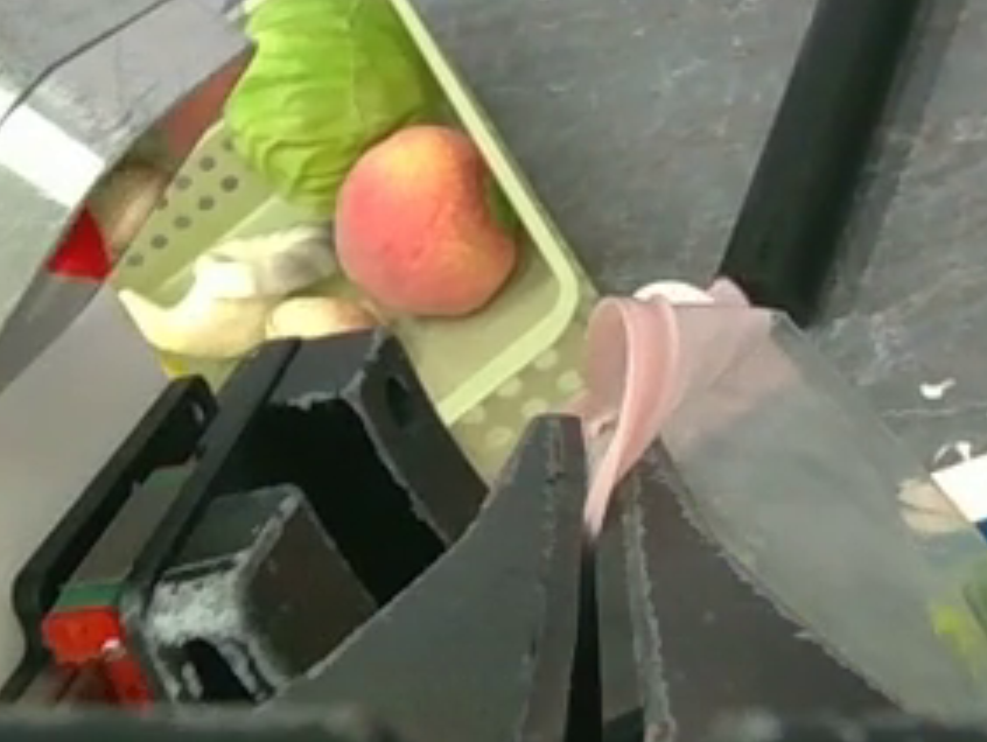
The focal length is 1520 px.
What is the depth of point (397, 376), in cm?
19.0
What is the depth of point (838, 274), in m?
0.526
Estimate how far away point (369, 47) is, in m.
0.606
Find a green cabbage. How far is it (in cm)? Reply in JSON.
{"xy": [334, 85], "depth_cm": 59.6}
